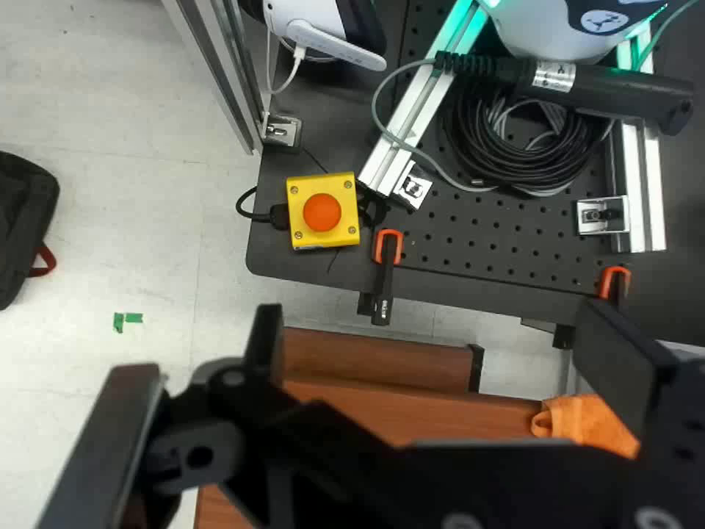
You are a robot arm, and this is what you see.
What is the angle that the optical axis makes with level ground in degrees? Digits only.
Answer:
87
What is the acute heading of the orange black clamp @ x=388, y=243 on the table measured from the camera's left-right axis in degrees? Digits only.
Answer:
87
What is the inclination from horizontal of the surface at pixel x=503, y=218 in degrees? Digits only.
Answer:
2
